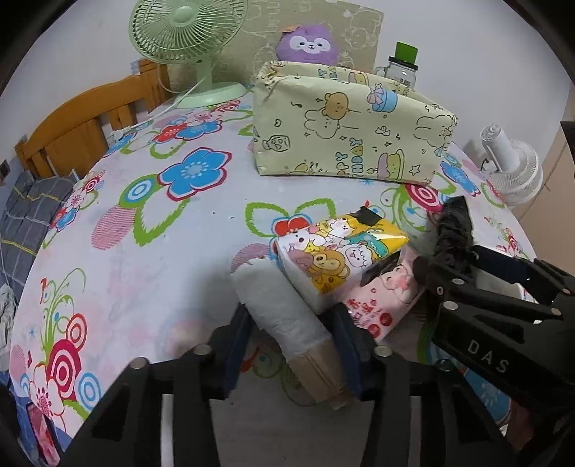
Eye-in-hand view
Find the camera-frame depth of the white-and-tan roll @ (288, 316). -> 109 mm from the camera.
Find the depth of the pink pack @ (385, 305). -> 127 mm from the camera.
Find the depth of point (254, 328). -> 125 mm from the camera.
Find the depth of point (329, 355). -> 98 mm from the camera.
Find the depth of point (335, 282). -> 110 mm from the camera.
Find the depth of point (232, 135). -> 264 mm from the camera.
